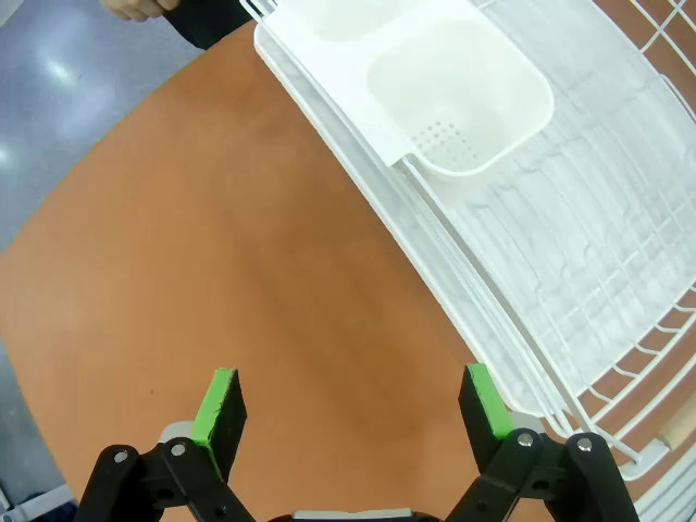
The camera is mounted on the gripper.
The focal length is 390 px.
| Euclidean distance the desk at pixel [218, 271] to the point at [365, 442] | 18.1 cm. |
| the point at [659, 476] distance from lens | 24.3 cm. |
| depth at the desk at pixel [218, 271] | 31.4 cm. |
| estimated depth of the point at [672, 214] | 26.3 cm. |
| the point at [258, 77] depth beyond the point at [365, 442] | 4.4 cm. |
